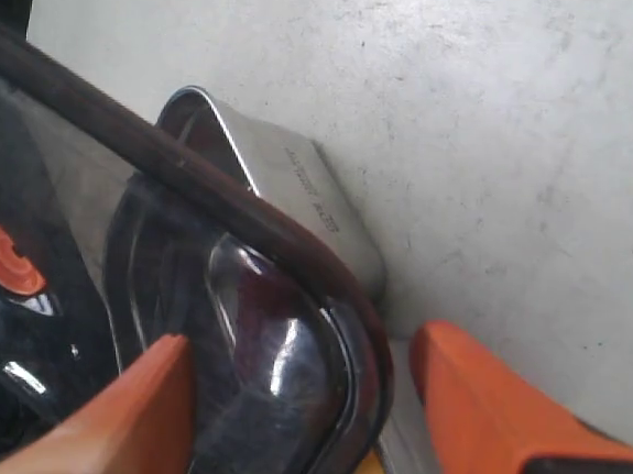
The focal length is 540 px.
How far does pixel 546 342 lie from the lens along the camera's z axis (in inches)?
6.89

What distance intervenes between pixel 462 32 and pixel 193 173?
0.424ft

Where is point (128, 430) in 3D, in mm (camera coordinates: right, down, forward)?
(-27, 28, 78)

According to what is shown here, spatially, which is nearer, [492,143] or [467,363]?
[467,363]

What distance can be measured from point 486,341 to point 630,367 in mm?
45

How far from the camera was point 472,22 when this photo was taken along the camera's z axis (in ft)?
0.65

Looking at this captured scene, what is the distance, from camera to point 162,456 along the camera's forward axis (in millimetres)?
77

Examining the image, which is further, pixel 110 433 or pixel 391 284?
pixel 391 284

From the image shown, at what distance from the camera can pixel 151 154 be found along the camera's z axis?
124mm

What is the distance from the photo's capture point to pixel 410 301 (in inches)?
8.57

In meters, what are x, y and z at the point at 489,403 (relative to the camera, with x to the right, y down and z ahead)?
(0.026, 0.025, 0.082)

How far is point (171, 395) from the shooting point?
0.09 metres

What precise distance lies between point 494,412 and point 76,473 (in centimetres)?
5.7

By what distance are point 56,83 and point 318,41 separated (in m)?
0.16

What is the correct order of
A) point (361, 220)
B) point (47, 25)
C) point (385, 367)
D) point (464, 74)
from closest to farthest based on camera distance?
1. point (385, 367)
2. point (464, 74)
3. point (361, 220)
4. point (47, 25)

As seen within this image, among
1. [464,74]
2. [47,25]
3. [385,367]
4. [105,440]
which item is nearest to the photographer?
[105,440]

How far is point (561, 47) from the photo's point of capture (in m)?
0.17

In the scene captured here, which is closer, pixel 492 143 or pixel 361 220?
pixel 492 143

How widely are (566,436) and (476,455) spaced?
14 millimetres

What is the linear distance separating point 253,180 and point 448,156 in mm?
74

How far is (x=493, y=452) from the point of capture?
0.243 feet

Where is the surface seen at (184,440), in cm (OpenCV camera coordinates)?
(-2.1, 3.3, 8.9)

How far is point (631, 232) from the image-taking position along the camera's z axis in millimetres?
157
